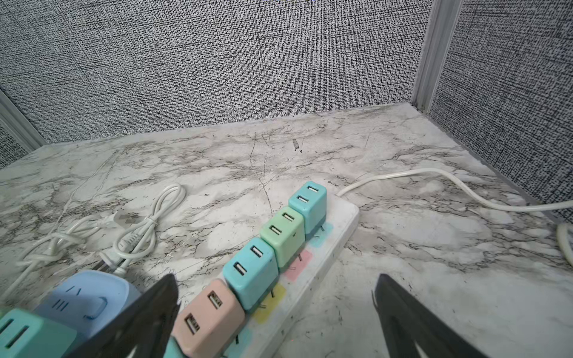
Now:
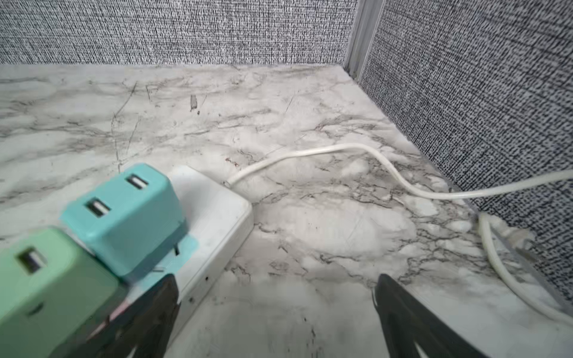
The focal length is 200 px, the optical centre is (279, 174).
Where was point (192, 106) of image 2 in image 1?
[296, 147]
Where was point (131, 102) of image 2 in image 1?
[256, 146]
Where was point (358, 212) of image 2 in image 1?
[437, 218]
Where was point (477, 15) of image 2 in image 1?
[540, 57]
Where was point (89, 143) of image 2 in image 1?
[242, 173]
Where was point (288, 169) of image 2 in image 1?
[375, 188]
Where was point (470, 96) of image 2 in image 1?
[546, 123]
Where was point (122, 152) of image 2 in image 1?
[262, 178]
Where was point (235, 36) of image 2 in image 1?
[316, 92]
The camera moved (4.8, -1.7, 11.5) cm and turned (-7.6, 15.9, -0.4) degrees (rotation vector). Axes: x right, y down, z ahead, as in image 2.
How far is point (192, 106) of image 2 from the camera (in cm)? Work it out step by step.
Same point in image 1: (296, 147)
Lens distortion: small
Corrected for the turn = (296, 147) rotated by (7.6, -15.9, 0.4) degrees = (240, 118)
Shift in x = 240 - 192 = 48 px
Pixels from centre = 240 - 279 = -39 px
Depth = (focal length · move right - pixels from centre · move ahead) / shift = (200 · 4.8 - (-39) · 11.5) / 48 = (960 - (-448.5)) / 48 = 1408.5 / 48 = 29.3 cm
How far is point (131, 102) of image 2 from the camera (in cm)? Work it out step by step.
Same point in image 1: (256, 146)
Lens distortion: small
Corrected for the turn = (256, 146) rotated by (7.6, -15.9, 0.4) degrees = (195, 114)
Shift in x = 195 - 131 = 64 px
Pixels from centre = 195 - 279 = -84 px
Depth = (focal length · move right - pixels from centre · move ahead) / shift = (200 · 4.8 - (-84) · 11.5) / 64 = (960 - (-966)) / 64 = 1926 / 64 = 30.1 cm
